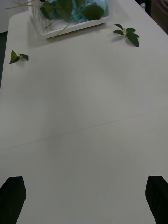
Question: Tell me the distance from the viewpoint to the blue flowers near (78, 17).
(A) 35.4 centimetres
(B) 67.9 centimetres
(C) 130.5 centimetres
(D) 250.7 centimetres
Answer: (B)

Question: Please verify whether the lens is less than 20 centimetres from the point at (57, 190).
(A) Yes
(B) No
Answer: (B)

Question: Give me the depth of the point at (53, 201).
(A) 16.1 centimetres
(B) 7.7 centimetres
(C) 33.5 centimetres
Answer: (C)

